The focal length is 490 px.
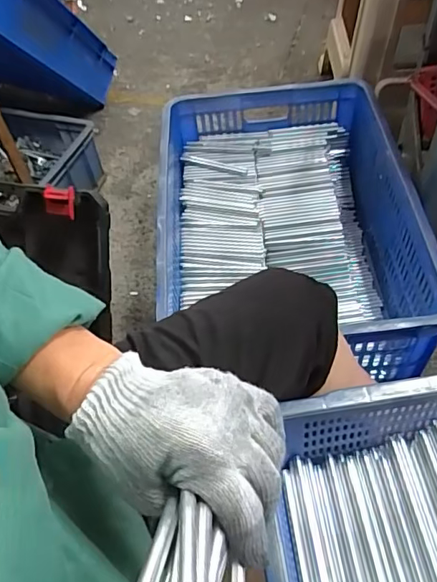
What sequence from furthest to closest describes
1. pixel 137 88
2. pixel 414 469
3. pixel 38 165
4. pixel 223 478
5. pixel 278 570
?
1. pixel 137 88
2. pixel 38 165
3. pixel 414 469
4. pixel 278 570
5. pixel 223 478

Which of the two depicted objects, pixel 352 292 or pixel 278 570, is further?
pixel 352 292

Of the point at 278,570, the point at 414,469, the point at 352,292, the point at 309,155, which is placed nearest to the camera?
the point at 278,570

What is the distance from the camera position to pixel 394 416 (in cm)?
48.6

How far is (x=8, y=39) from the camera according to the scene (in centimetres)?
113.1

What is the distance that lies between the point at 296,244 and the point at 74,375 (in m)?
0.702

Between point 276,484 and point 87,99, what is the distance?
1422 mm

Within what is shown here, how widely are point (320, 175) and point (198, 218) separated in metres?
0.278

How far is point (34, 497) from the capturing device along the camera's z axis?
0.228m

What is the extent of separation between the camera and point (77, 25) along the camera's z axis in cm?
126.2

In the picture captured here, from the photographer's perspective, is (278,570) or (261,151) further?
(261,151)

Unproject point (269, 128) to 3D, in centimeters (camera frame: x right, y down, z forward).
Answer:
(11.4, -35.5, 110.1)

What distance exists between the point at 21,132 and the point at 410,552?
4.106ft

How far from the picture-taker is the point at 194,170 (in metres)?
1.052

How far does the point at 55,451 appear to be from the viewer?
1.126ft

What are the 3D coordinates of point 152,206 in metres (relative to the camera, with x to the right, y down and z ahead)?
(-0.160, -0.205, 1.221)

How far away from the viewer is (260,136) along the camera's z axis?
3.595ft

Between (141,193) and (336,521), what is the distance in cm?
97.2

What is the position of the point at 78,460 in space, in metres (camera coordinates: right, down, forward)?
(-0.097, 0.117, 0.338)

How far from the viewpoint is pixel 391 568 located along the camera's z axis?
1.436ft

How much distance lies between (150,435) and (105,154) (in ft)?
3.973

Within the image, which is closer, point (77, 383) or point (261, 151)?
point (77, 383)

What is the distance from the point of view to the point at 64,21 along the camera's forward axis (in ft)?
3.967
